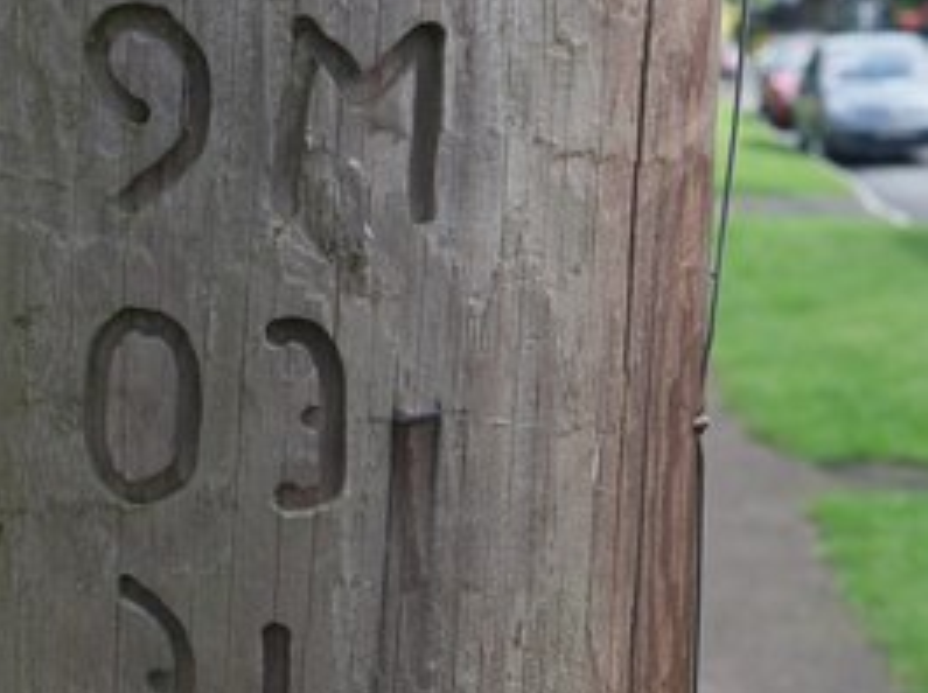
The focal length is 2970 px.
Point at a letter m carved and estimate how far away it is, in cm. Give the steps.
Location: (365, 96)
Edge pixels: (281, 117), (442, 89)
Size in pixels = √((442 - 281)² + (117 - 89)²) = 163 px
Physical size ≈ 4.6 cm
Distance = focal length · physical size / size in pixels = 2970 · 4.6 / 163 = 83.8 cm
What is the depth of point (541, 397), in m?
0.86
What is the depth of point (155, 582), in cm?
85.2
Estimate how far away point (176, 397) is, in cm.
84.8
